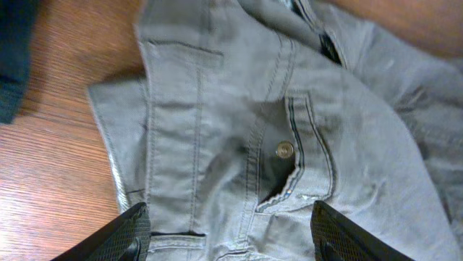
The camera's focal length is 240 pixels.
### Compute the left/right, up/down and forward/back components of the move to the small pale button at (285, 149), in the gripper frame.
48 mm to the right, then 37 mm down, then 114 mm forward

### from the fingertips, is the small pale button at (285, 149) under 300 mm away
yes

